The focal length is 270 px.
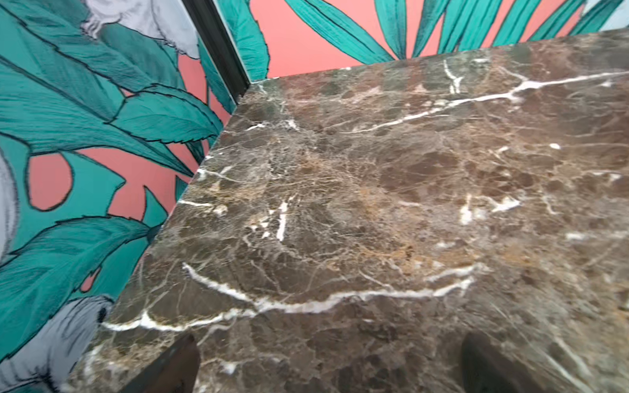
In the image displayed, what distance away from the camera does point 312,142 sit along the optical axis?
29.8 centimetres

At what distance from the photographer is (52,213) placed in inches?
9.71

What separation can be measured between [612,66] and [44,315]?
0.56 meters

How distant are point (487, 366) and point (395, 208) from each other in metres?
0.14

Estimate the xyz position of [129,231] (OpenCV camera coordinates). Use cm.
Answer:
(-20.7, 3.7, 31.2)

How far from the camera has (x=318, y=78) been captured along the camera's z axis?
38.2 cm

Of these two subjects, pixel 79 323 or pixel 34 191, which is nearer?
pixel 34 191

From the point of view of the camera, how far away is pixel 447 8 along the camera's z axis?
0.33 m

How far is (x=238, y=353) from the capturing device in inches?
7.19

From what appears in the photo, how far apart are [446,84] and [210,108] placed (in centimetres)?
34.4

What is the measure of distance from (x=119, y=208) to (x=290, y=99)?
0.23 meters

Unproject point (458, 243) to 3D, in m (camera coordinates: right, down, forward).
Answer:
(0.102, 0.031, 0.183)

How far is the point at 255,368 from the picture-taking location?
17.3cm

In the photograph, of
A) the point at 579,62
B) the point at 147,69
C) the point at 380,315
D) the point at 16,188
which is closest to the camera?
the point at 380,315

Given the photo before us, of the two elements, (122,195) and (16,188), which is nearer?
(16,188)

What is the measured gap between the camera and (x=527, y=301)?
0.15 metres

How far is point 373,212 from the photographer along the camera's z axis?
0.22m

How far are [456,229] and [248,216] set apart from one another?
178 mm

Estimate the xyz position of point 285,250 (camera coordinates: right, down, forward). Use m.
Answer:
(-0.024, 0.041, 0.222)

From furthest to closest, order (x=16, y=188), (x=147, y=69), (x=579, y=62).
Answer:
1. (x=147, y=69)
2. (x=579, y=62)
3. (x=16, y=188)

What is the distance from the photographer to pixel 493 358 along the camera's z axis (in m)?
0.08

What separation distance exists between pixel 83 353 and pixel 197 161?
251mm

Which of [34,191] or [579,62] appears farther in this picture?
[579,62]
